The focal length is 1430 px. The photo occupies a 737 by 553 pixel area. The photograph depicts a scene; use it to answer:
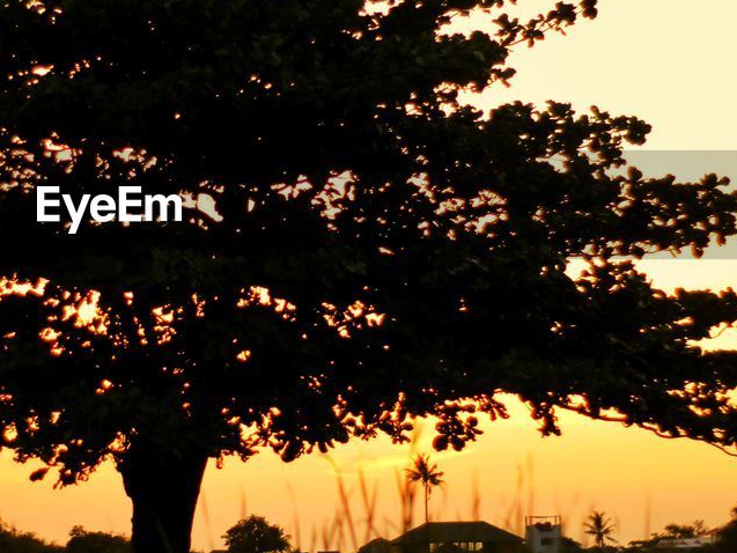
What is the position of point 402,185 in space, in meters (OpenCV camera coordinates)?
(0.51, -1.40, 22.12)

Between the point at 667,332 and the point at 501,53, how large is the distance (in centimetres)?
513

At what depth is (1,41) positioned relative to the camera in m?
20.8

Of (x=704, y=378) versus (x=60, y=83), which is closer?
(x=60, y=83)

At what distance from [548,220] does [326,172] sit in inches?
139

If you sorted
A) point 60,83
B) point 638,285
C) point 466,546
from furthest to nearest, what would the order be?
point 638,285
point 60,83
point 466,546

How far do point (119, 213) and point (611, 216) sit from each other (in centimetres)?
766

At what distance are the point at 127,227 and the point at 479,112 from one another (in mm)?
5835

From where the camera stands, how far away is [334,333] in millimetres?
21331

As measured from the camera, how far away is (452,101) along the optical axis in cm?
2258

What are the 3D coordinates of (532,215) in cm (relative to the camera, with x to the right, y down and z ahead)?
(254, -95, 2260)

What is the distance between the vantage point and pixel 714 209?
23.6 meters

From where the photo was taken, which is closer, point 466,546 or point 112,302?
point 466,546

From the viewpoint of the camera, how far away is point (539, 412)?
2291 centimetres

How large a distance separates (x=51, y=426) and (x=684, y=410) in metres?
9.51

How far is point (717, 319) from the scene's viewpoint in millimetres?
23781

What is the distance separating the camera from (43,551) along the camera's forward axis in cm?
718

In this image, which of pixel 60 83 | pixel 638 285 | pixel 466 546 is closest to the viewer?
pixel 466 546

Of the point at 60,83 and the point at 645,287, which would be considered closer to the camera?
the point at 60,83

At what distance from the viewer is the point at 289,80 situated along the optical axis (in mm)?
19009

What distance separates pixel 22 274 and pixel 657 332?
383 inches

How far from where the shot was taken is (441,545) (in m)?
6.86

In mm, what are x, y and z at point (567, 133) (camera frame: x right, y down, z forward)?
(3116, -2257, 22894)
